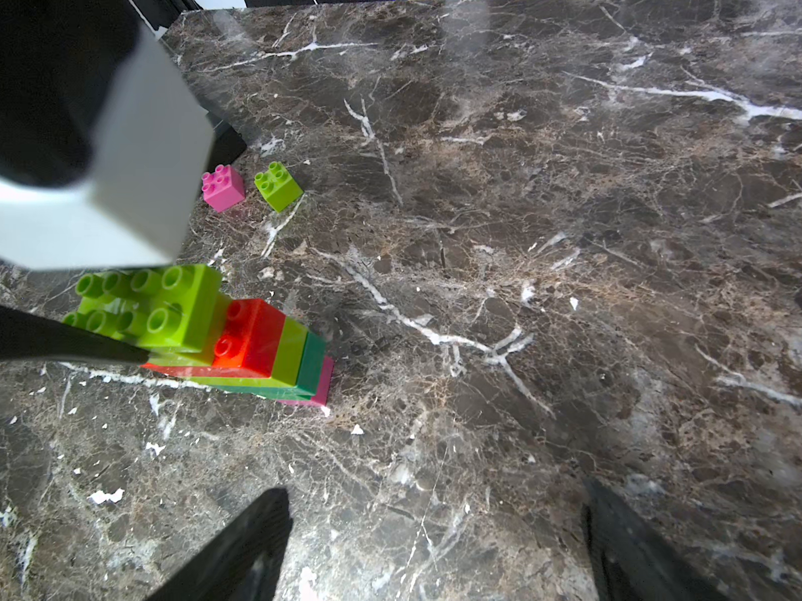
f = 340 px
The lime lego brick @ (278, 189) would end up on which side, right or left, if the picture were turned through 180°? right
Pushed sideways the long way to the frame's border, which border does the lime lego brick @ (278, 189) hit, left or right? right
